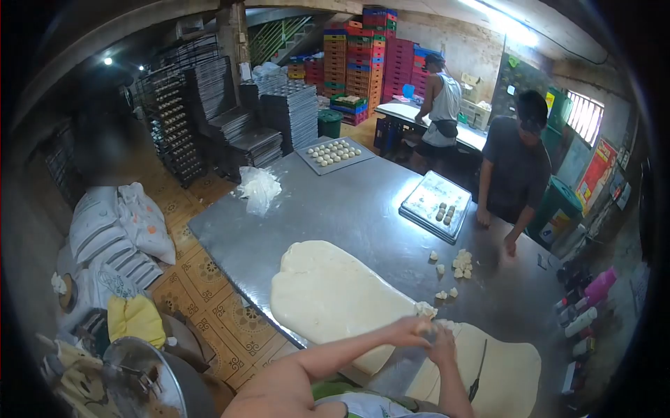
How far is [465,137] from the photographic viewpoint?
1.829m

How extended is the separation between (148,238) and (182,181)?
1.439 meters

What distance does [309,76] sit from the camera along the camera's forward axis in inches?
157.10

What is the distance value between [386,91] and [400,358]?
4.368 meters

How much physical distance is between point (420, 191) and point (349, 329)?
0.868 m

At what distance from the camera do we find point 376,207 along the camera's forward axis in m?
1.084

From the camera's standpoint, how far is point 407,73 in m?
3.378

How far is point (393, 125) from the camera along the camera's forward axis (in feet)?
8.723

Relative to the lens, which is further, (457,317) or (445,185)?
(445,185)

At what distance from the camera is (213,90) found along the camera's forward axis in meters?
1.805

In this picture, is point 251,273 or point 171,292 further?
point 171,292

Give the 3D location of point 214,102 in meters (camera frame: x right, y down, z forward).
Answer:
(-1.267, -1.222, 1.905)

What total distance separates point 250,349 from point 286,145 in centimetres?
197.9

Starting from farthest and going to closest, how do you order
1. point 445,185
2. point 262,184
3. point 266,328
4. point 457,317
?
point 266,328
point 445,185
point 262,184
point 457,317

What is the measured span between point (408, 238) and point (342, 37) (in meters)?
3.960

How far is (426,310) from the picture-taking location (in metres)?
0.643

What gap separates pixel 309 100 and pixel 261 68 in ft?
10.680

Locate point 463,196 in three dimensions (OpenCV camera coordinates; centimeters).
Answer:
(85.6, -10.1, 116.6)

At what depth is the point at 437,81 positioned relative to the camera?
1.417 m

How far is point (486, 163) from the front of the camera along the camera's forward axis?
3.261ft

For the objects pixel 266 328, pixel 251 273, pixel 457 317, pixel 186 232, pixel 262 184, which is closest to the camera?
pixel 457 317

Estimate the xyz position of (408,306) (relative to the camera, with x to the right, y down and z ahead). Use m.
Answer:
(0.291, 0.340, 0.688)
